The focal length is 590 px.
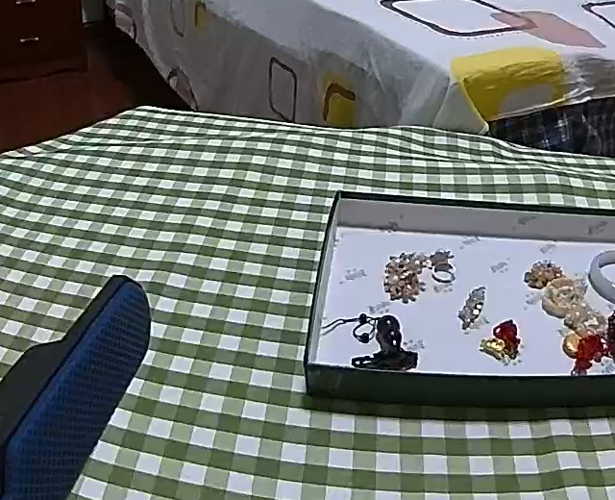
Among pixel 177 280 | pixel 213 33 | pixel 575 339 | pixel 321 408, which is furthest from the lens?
pixel 213 33

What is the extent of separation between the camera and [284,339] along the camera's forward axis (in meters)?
0.438

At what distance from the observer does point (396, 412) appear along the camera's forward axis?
385 millimetres

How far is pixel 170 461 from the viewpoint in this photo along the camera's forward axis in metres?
0.349

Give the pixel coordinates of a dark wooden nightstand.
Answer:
[26, 12]

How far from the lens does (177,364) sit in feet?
1.360

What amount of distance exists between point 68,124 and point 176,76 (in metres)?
0.485

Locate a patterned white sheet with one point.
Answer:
(410, 8)

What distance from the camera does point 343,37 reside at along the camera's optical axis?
2.857 ft

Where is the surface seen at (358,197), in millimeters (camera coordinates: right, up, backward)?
(47, 48, -538)

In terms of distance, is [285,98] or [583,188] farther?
[285,98]

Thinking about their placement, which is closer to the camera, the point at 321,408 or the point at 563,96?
the point at 321,408

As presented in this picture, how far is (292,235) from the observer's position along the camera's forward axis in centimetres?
54.1

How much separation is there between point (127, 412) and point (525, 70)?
67.3 cm

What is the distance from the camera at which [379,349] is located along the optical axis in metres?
0.428

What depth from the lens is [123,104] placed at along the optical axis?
1896mm

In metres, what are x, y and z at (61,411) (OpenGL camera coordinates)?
(-0.040, -0.028, -0.089)

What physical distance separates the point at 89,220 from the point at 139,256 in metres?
0.079

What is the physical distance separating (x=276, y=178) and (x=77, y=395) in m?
0.532
